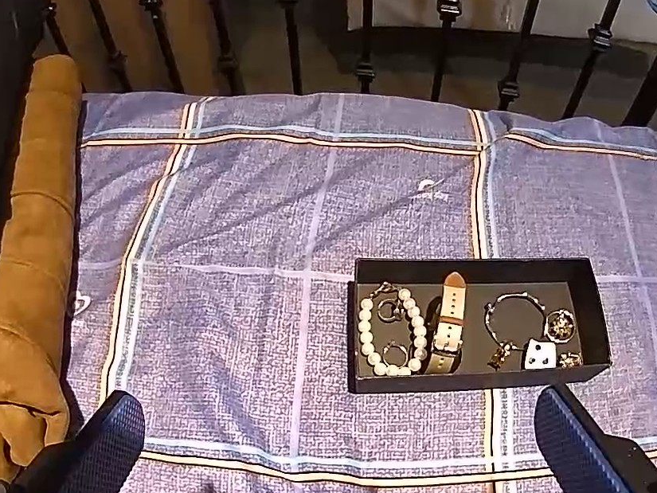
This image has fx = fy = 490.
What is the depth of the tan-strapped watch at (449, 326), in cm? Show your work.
True size ≈ 7.4 cm
Opposite edges: (440, 373), (460, 274)
Size in the image = √((460 − 440)² + (373 − 274)²) = 101 px
Depth = focal length × true size / size in the image = 490 × 7.4 / 101 = 35.9 cm
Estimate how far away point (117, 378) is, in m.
0.355
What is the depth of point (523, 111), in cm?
123.8
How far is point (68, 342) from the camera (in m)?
0.371
